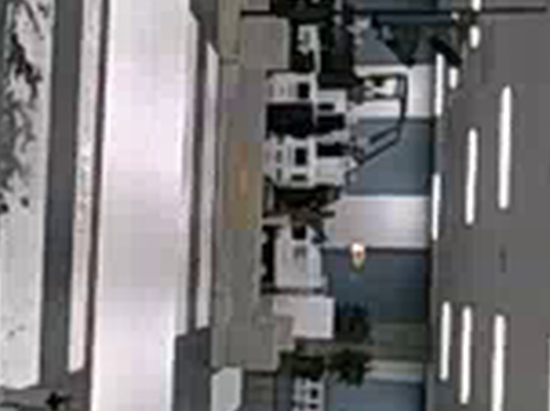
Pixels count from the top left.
> what depth is pixel (x=526, y=343) at
Round it.
Approx. 7.4m
> Give me the range from the camera to pixel (x=304, y=1). Round it.
Approx. 8.7m
> Please identify which of pixel (x=27, y=365) and pixel (x=522, y=74) is nearest the camera.
Pixel (x=27, y=365)
> From pixel (x=522, y=74), how far is pixel (x=526, y=343)? Round it.
Approx. 2.6m
> Of the two, pixel (x=395, y=132) and pixel (x=256, y=172), which is closest to the camera?
Pixel (x=256, y=172)
> Tell me the distance from the viewpoint to pixel (x=45, y=165). Round it.
Approx. 2.9m
> How far is pixel (x=304, y=1) away from pixel (x=27, y=365)? Round it.
Approx. 6.7m
